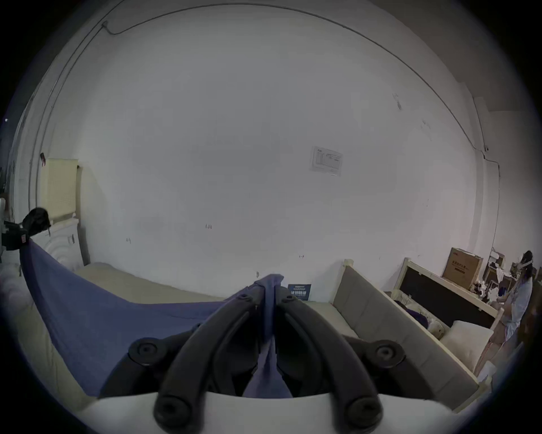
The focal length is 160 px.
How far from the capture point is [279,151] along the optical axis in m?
0.888

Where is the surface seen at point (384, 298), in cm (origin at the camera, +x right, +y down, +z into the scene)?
(55.8, 39.9, 59.6)

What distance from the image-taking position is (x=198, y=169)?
2.750 feet

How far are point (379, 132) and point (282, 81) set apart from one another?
811 millimetres

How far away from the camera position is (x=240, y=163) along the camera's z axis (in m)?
0.869

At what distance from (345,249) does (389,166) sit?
2.444ft

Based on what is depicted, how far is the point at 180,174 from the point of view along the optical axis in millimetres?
826

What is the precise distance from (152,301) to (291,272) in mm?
915

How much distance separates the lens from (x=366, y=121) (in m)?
0.916

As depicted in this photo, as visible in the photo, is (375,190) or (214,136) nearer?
(214,136)

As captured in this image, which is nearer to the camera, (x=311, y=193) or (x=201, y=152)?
(x=201, y=152)

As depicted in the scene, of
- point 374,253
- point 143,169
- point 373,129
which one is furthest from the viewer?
point 374,253

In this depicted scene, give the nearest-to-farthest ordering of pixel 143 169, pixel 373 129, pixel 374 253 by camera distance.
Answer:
1. pixel 143 169
2. pixel 373 129
3. pixel 374 253

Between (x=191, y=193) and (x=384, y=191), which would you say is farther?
(x=384, y=191)

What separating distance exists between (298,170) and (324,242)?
0.493 m

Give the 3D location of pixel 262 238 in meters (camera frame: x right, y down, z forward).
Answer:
(-0.053, 0.125, 0.959)

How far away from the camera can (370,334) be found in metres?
0.563

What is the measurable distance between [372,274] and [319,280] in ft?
1.725

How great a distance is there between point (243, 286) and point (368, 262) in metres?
0.988

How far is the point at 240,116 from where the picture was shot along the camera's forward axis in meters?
0.817

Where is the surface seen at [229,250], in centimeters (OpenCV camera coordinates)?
(-25.4, 20.0, 94.3)

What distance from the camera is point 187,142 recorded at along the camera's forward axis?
799 mm

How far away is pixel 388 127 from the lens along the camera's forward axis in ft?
3.094
